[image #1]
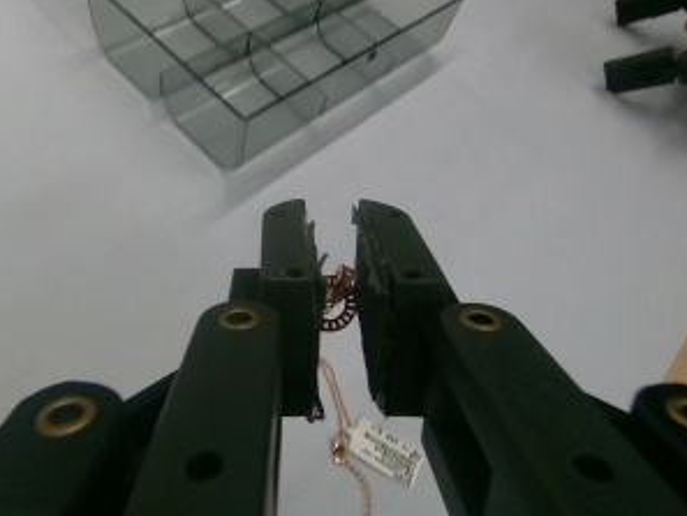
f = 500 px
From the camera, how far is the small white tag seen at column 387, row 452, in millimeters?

205 mm

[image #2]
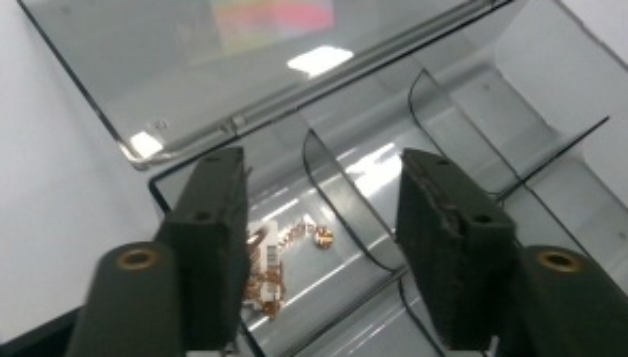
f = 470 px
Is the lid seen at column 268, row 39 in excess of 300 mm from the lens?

No

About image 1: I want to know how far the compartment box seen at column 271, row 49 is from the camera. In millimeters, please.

298 mm

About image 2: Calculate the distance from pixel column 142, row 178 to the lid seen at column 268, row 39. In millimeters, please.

86 mm

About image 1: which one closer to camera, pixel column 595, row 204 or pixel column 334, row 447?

Pixel column 334, row 447

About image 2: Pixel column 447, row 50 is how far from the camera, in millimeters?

199 mm

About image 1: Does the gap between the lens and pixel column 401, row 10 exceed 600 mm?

No

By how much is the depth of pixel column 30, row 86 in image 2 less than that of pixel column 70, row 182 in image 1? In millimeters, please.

45 mm

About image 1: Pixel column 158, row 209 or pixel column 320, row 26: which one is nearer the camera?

Pixel column 158, row 209

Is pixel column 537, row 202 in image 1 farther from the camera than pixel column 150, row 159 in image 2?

Yes

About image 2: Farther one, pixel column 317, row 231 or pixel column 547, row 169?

Pixel column 547, row 169

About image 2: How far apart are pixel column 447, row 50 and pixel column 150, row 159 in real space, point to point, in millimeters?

132 mm

